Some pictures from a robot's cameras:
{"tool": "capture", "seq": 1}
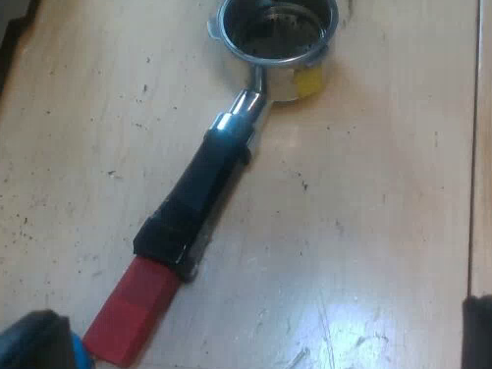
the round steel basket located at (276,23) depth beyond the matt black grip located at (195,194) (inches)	2
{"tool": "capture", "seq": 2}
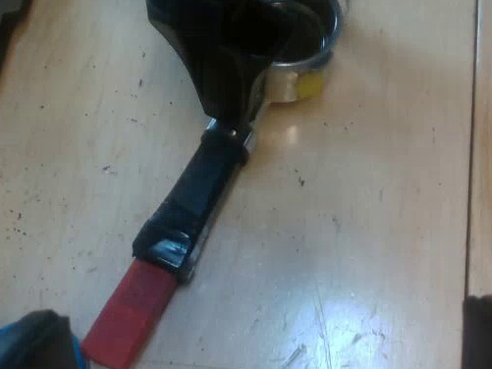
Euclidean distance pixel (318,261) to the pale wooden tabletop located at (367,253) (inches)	1
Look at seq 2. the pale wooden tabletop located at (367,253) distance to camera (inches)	11
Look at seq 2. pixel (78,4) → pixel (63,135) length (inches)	3
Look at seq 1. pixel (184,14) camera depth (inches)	14
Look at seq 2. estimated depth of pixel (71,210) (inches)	12
